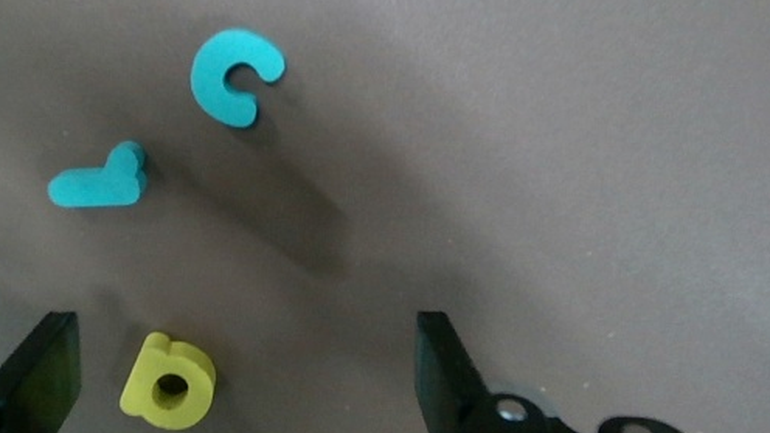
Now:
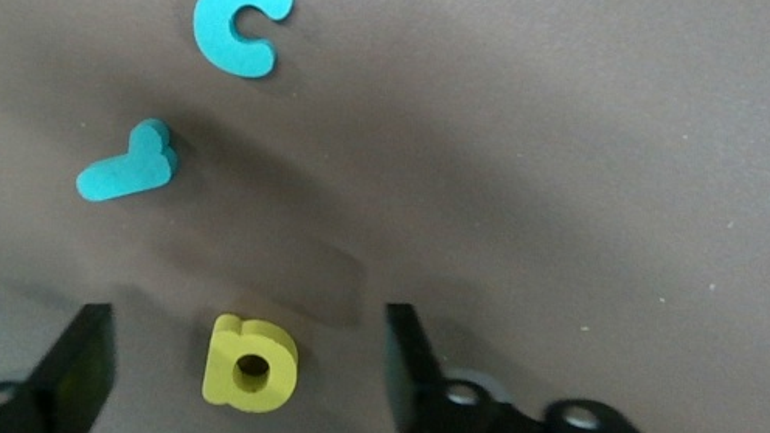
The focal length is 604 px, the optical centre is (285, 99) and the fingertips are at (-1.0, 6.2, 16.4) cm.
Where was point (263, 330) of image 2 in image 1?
[189, 353]
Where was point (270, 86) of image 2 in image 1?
[248, 136]
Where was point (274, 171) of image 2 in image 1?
[233, 211]
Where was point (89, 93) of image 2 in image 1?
[78, 106]
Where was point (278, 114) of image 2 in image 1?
[250, 161]
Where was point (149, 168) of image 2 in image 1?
[120, 186]
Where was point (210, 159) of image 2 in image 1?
[177, 188]
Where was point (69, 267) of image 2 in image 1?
[22, 265]
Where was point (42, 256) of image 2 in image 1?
out of view
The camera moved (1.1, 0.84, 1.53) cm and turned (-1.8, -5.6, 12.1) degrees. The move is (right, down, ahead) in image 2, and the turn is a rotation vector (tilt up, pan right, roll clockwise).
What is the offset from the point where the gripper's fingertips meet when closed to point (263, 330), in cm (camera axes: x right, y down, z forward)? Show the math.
Match in image 1: (189, 353)
Lens distortion: small
Corrected for the turn = (189, 353) rotated by (1.8, 5.6, -12.1) degrees = (301, 338)
Parallax in x = 301 - 263 = 38 px
Pixels from centre = 301 - 285 = 16 px
Depth = (focal length × move right - pixels from centre × move ahead) / parallax = (604 × 1.1 - 16 × 1.53) / 38 = (664.4 - 24.48) / 38 = 639.92 / 38 = 16.8 cm
Right of the camera = (x - centre x) × depth / focal length = (263 - 285) × 16.8 / 604 = -0.6 cm
Down from the camera = (y - centre y) × depth / focal length = (330 - 99) × 16.8 / 604 = 6.4 cm
Offset = (right, down, depth) - fingertips = (-0.6, 6.4, 16.8) - (-1.0, 6.2, 16.4) = (0.4, 0.2, 0.4) cm
Is that point where the fingertips would close? yes
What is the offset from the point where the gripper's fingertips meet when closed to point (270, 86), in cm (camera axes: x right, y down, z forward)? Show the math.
Match in image 1: (248, 136)
Lens distortion: small
Corrected for the turn = (248, 136) rotated by (1.8, 5.6, -12.1) degrees = (313, 118)
Parallax in x = 313 - 270 = 43 px
Pixels from centre = 313 - 285 = 28 px
Depth = (focal length × move right - pixels from centre × move ahead) / parallax = (604 × 1.1 - 28 × 1.53) / 43 = (664.4 - 42.84) / 43 = 621.56 / 43 = 14.5 cm
Right of the camera = (x - centre x) × depth / focal length = (270 - 285) × 14.5 / 604 = -0.4 cm
Down from the camera = (y - centre y) × depth / focal length = (86 - 99) × 14.5 / 604 = -0.3 cm
Offset = (right, down, depth) - fingertips = (-0.4, -0.3, 14.5) - (-1.0, 6.2, 16.4) = (0.6, -6.5, -1.9) cm
Is that point where the fingertips would close? no
